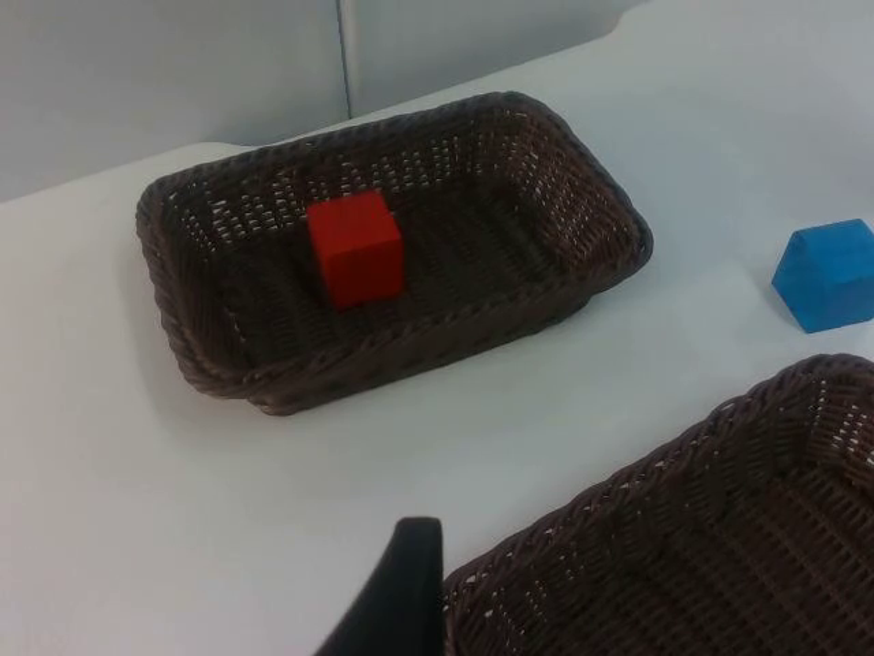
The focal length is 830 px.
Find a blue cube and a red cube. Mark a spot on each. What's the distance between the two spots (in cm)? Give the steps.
Blue cube: at (829, 274), depth ≈ 52.4 cm
Red cube: at (357, 249), depth ≈ 50.7 cm
Difference across the image ≈ 29.2 cm
Depth difference = 52.4 - 50.7 = 1.7 cm
Total distance = √(difference across the image² + depth difference²) = √(29.2² + 1.7²) = 29.2 cm
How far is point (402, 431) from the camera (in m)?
0.506
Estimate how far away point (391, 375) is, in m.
0.512
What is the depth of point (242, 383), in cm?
44.1
